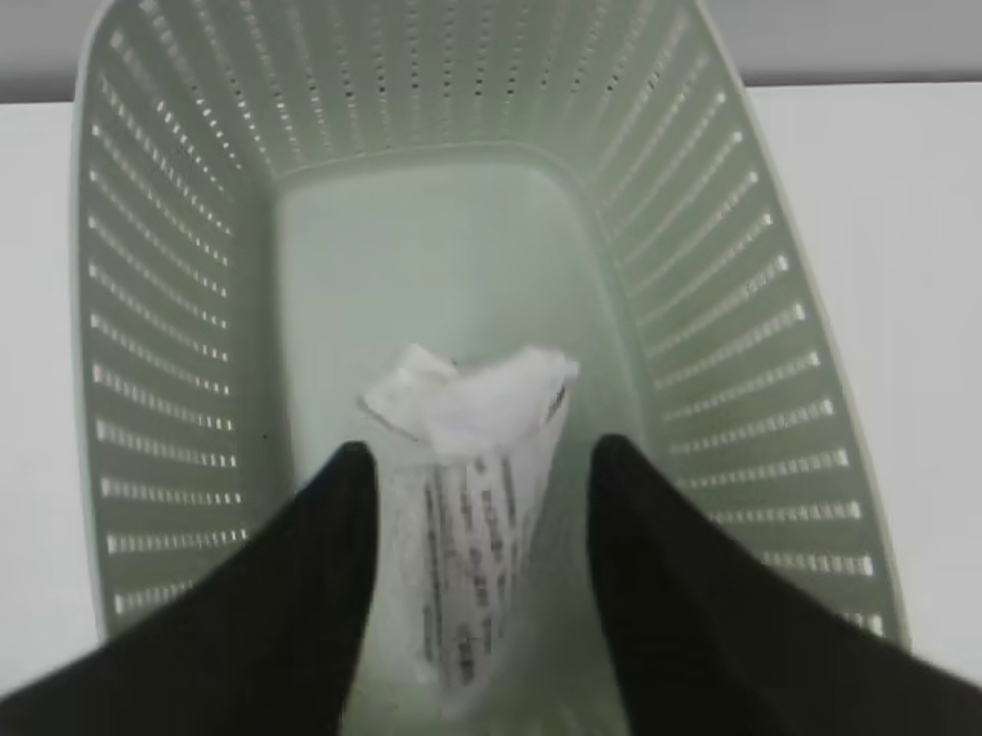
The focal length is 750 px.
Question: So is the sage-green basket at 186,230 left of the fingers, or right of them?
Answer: Left

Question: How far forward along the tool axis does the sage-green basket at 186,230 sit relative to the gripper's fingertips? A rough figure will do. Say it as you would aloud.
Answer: Eighty-seven millimetres

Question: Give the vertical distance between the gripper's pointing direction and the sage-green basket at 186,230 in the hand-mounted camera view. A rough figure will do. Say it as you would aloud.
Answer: Nineteen millimetres up

